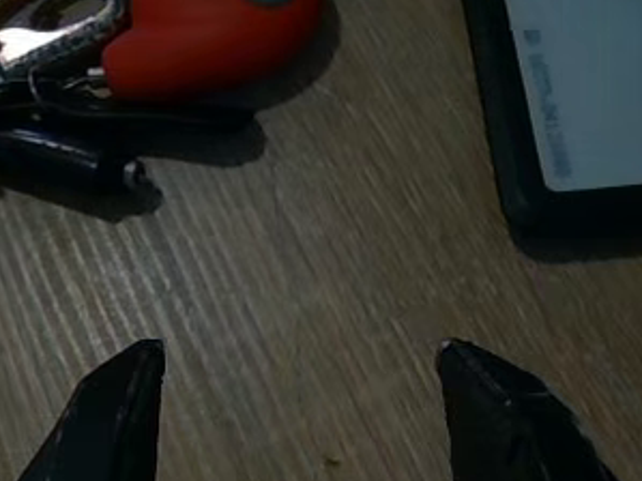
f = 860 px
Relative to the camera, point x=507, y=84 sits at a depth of 178 millimetres.
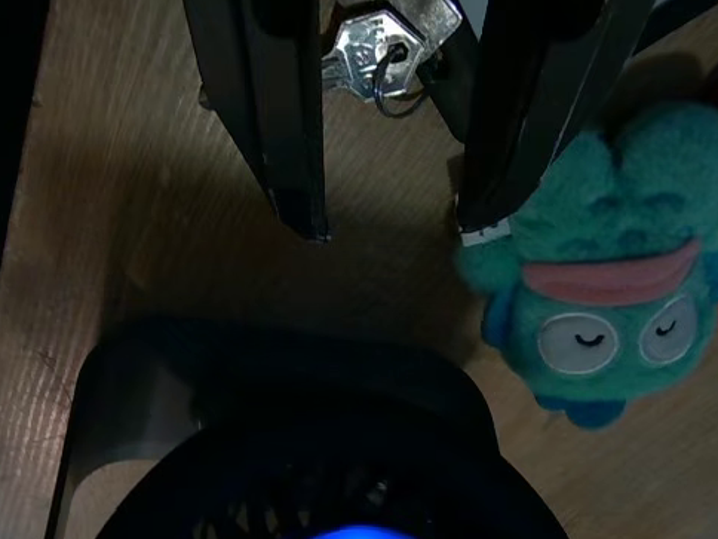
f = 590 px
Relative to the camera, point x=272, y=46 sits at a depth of 69 millimetres.
